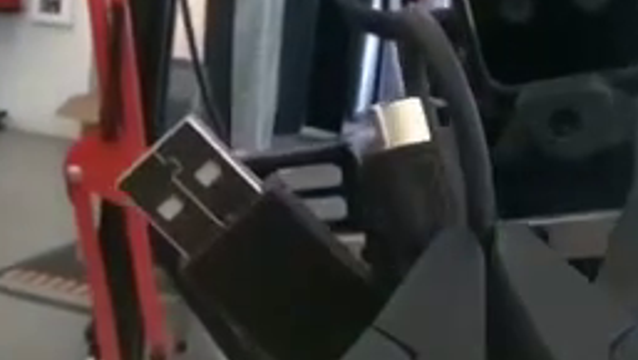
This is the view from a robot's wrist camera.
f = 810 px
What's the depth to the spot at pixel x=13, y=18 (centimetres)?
557.8 cm
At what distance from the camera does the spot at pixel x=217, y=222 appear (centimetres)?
19.8 cm
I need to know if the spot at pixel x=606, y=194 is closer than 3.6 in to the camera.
No
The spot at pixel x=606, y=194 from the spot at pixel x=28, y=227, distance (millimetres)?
4061 mm
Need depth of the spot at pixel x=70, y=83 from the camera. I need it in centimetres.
562.6 cm
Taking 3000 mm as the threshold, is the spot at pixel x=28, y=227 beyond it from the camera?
Yes
